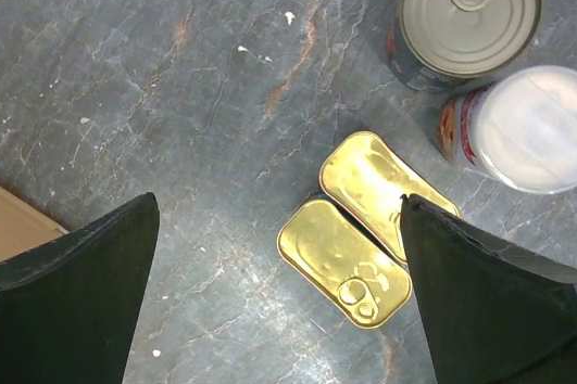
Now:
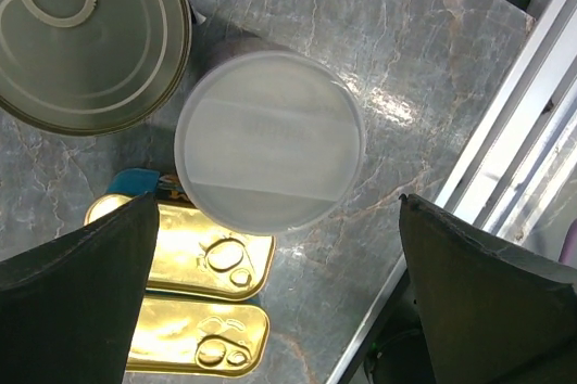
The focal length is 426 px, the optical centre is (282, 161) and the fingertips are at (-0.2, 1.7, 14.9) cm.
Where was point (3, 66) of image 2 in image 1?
[416, 14]
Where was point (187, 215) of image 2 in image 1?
[408, 177]
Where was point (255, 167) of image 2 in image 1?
[528, 133]
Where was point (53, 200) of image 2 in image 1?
[307, 129]
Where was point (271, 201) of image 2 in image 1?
[523, 160]
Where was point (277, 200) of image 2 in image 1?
[528, 161]
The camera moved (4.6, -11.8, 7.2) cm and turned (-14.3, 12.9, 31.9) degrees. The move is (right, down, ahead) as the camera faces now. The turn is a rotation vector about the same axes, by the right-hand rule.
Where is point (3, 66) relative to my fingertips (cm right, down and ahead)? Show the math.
Match in image 1: (416, 14)
Lens distortion: small
With the camera's turn undone = (416, 14) rotated by (14.3, -12.9, -31.9) degrees = (193, -139)
Parallax in y = -139 − 66 = -205 px
Pixels from centre = -139 − 161 = -300 px
Depth = (focal length × move down − pixels from centre × move ahead) / parallax = (426 × (-11.8) − (-300) × 7.2) / (-205) = (-5026.8 − (-2160)) / (-205) = -2866.8 / (-205) = 14.0 cm
Right of the camera ≈ -9.3 cm
Down from the camera ≈ -3.2 cm
Offset = (right, down, depth) − fingertips = (-9.3, -3.2, 14.0) − (-0.2, 1.7, 14.9) = (-9.1, -4.9, -0.9) cm
Between the fingers? no
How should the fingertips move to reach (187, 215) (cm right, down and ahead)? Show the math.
Match in image 1: (408, 177)
Lens distortion: small
With the camera's turn undone = (408, 177) rotated by (14.3, -12.9, -31.9) degrees = (276, 32)
Parallax in y = 32 − 215 = -183 px
Pixels from centre = 32 − 161 = -129 px
Depth = (focal length × move down − pixels from centre × move ahead) / parallax = (426 × (-11.8) − (-129) × 7.2) / (-183) = (-5026.8 − (-928.8)) / (-183) = -4098 / (-183) = 22.4 cm
Right of the camera = (x − centre x) × depth / focal length = (187 − 282) × 22.4 / 426 = -5.0 cm
Down from the camera = (y − centre y) × depth / focal length = (215 − 161) × 22.4 / 426 = 2.8 cm
Offset = (right, down, depth) − fingertips = (-5.0, 2.8, 22.4) − (-0.2, 1.7, 14.9) = (-4.8, 1.1, 7.5) cm
Between the fingers? no
